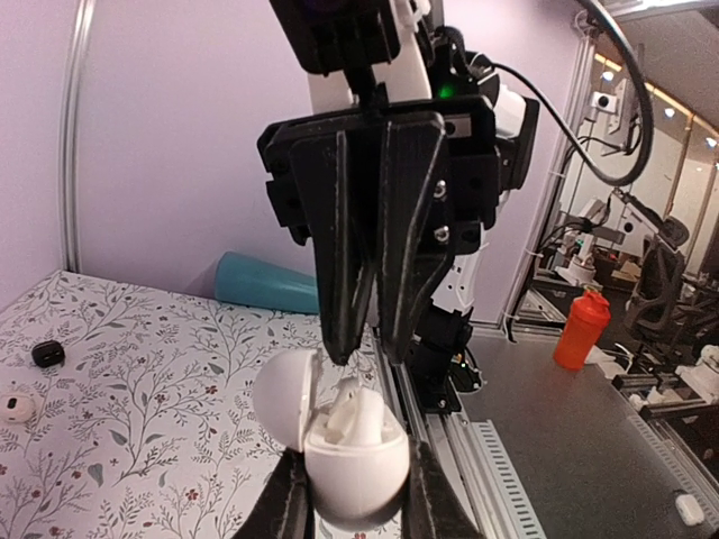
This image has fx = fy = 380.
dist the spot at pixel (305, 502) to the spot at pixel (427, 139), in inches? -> roughly 4.5 inches
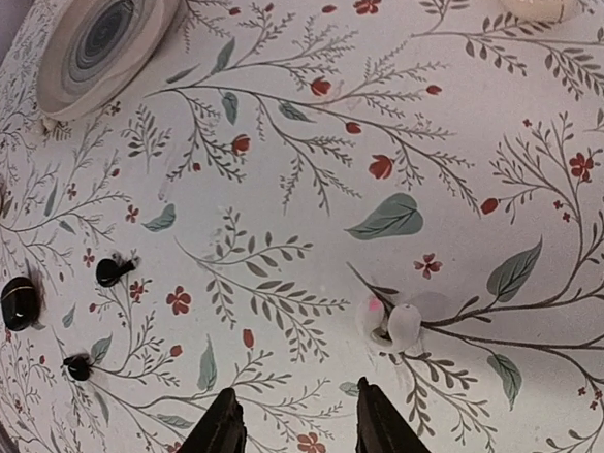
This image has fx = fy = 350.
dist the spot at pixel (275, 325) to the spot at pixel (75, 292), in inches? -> roughly 6.5 inches
